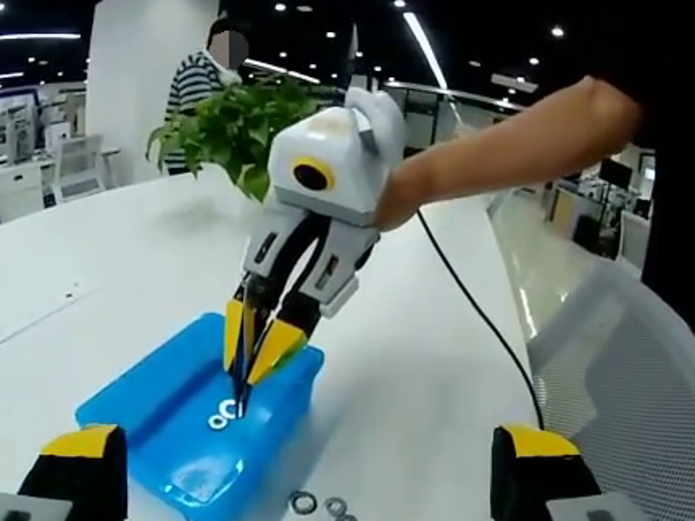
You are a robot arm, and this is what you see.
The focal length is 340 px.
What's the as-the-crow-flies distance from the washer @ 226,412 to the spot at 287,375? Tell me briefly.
Somewhere around 0.063 m.
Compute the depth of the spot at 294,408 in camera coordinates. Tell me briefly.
It's about 0.235 m away.
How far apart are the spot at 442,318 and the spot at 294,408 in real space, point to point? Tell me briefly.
About 0.279 m, straight-line.
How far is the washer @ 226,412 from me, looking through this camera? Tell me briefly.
Close to 0.249 m.
